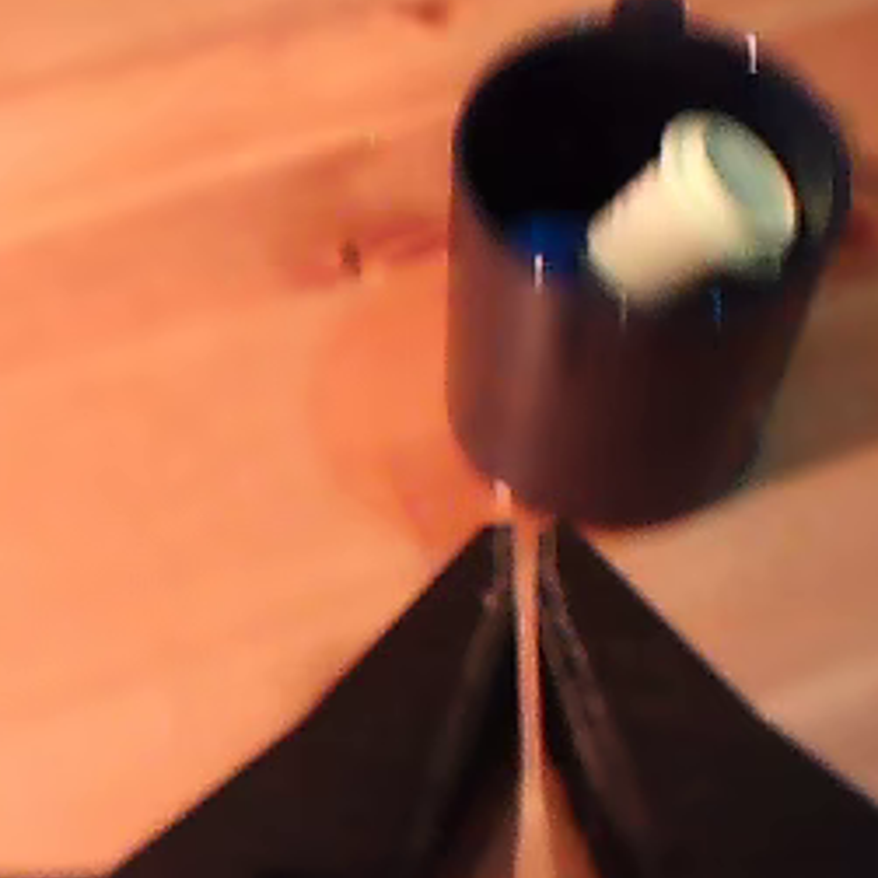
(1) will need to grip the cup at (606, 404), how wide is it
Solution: About 7.6 cm.
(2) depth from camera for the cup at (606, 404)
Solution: Roughly 32.8 cm from the viewpoint.
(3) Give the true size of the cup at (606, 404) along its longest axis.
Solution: Somewhere around 11.5 cm.
